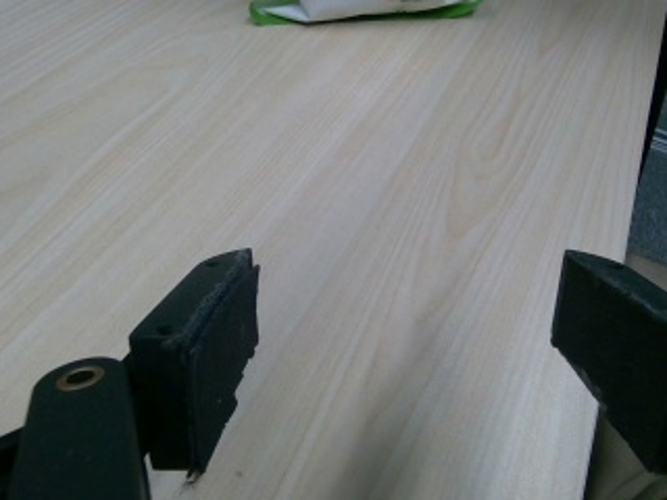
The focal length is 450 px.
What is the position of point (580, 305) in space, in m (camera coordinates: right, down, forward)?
(0.050, 0.011, 0.088)

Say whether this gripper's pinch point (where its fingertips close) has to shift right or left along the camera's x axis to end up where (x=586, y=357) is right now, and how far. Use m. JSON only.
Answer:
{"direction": "right", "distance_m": 0.032}

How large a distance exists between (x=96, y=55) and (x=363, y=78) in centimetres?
14.3

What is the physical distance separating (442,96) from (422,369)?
15.0 centimetres

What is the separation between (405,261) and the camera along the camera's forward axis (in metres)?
0.177

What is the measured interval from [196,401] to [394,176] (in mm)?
152

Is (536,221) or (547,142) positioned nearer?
(536,221)

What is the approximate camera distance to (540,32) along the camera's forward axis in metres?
0.275

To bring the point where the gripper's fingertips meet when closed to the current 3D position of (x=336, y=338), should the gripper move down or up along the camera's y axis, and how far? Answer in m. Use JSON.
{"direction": "down", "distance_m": 0.025}

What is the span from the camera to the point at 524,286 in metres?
0.170

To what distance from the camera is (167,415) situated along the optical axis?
0.070m

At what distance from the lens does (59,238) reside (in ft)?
0.598

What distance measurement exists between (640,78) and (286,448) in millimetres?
276

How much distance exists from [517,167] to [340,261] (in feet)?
0.326

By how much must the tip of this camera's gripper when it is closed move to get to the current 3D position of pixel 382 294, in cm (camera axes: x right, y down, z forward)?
(0.0, 1.0, 5.7)

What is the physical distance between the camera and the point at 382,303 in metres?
0.167

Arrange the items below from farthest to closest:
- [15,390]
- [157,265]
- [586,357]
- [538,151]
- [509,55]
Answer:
1. [509,55]
2. [538,151]
3. [157,265]
4. [15,390]
5. [586,357]

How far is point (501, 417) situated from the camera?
143mm

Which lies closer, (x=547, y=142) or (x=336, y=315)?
(x=336, y=315)

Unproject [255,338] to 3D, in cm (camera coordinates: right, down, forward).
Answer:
(-1.7, 1.9, 9.9)

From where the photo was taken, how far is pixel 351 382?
0.492ft

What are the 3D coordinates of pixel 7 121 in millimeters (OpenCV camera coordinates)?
(-151, -59, 218)

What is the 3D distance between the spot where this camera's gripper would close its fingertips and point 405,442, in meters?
0.060

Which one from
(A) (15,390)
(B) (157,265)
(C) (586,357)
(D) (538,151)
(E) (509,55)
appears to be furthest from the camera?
(E) (509,55)

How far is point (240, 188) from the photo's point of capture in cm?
19.8

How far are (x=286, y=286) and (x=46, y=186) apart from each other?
113 millimetres

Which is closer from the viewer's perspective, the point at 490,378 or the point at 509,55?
the point at 490,378
